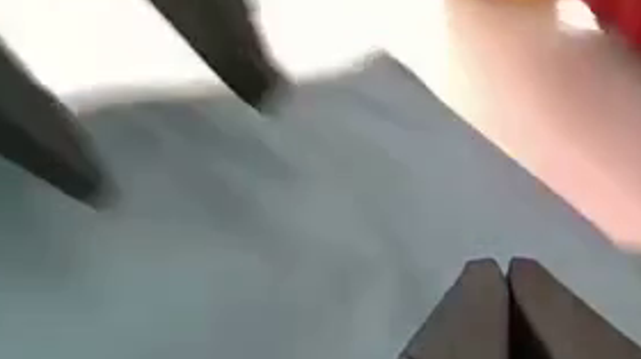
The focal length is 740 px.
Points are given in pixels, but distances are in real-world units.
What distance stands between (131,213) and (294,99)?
0.096 m

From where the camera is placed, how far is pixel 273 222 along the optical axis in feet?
0.878

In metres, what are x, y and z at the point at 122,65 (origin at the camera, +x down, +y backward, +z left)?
(-0.055, -0.369, 0.092)

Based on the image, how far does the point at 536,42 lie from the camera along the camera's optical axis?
38.5 cm

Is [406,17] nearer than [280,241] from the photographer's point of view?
No

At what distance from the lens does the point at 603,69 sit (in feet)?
1.180

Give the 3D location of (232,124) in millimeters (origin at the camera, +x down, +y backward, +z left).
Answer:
(-23, -321, 36)

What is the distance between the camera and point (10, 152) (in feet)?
0.530

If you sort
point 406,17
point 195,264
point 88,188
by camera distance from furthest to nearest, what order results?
point 406,17 → point 195,264 → point 88,188

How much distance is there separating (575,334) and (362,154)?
0.229m

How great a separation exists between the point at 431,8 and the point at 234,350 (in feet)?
0.872

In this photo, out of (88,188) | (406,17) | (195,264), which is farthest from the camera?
(406,17)

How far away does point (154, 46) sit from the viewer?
0.385 metres

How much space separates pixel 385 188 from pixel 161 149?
0.300ft

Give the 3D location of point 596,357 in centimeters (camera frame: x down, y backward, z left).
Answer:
(1.8, -7.0, -2.7)

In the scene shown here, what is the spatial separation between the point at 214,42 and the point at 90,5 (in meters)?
0.263

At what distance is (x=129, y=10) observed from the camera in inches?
16.62

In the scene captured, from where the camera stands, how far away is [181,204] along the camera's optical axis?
27.7cm

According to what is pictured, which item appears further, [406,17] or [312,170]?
[406,17]

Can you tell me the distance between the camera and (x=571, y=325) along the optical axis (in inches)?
3.06

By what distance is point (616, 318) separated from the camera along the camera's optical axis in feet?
0.748

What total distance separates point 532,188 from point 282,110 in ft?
0.374
